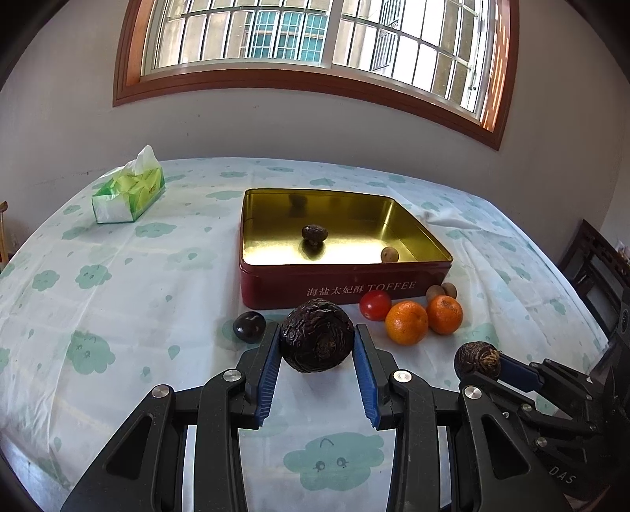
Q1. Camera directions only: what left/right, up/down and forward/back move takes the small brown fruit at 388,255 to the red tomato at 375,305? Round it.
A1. 1 inch to the left, 2 inches down, 3 inches back

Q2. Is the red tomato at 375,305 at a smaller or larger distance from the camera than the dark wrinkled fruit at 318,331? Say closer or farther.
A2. farther

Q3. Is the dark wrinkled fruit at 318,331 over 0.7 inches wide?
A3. yes

